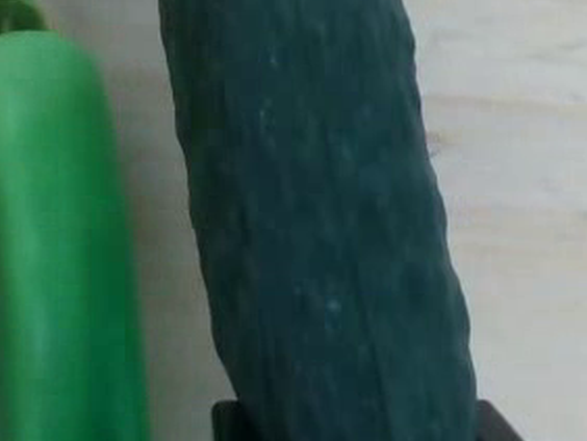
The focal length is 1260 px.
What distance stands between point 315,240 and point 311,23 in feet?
0.099

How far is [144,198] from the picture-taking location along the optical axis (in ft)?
0.820

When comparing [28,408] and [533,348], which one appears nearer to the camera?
[28,408]

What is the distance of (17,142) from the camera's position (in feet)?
0.735

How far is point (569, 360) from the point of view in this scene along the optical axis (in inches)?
9.92

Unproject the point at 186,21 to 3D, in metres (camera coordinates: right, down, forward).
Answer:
(-0.015, -0.028, 0.180)

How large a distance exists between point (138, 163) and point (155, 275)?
0.024 meters

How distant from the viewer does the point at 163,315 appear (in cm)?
24.3

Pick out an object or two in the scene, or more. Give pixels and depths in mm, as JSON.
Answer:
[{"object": "slim light green chili pepper", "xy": [44, 331], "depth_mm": 215}]

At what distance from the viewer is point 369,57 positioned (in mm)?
175

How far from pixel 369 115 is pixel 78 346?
0.073 metres

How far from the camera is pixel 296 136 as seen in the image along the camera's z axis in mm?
169

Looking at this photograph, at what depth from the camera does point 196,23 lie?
17.8cm

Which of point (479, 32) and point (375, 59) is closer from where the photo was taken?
point (375, 59)

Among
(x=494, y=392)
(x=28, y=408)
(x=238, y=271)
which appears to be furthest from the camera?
(x=494, y=392)

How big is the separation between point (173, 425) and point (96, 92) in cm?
6.5

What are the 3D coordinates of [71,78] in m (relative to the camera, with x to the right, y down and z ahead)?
(-0.041, -0.026, 0.231)

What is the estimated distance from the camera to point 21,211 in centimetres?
22.1
